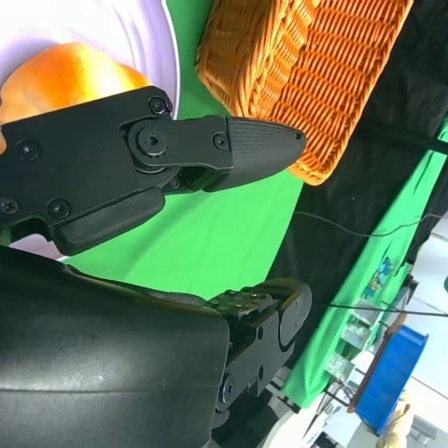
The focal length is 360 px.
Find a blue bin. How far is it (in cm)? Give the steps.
Location: (380, 397)
Opposite edges: (367, 424), (413, 330)
Apparent size = sqrt((413 - 367)^2 + (424 - 330)^2) = 105 px
Actual size: about 25.1 cm
Distance from the camera = focal length * actual size / apparent size = 360 * 25.1 / 105 = 86.1 cm
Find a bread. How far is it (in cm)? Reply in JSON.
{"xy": [68, 75], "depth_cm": 16.6}
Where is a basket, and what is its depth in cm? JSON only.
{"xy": [299, 64], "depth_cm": 38.4}
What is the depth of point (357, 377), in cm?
89.4
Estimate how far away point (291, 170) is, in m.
0.320
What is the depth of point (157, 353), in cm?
6.1
